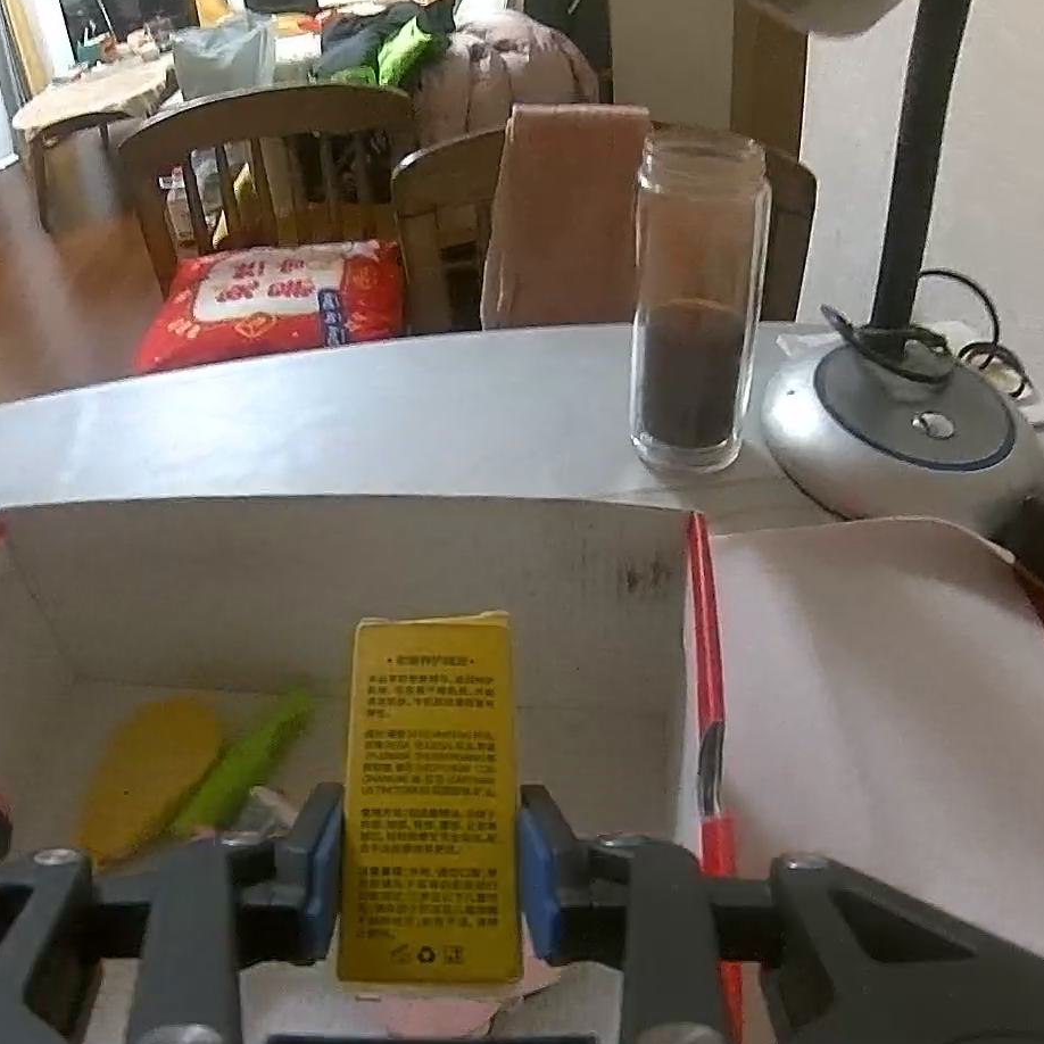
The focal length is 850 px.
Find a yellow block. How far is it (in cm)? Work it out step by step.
Pixel: (429, 781)
Edges: (346, 799), (518, 799)
Apparent size = 518 - 346 = 172 px
Actual size ~ 2.6 cm
Distance from the camera = focal length * actual size / apparent size = 850 * 2.6 / 172 = 12.8 cm
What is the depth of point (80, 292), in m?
2.344
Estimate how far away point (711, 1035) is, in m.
0.057
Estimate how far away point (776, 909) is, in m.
0.083
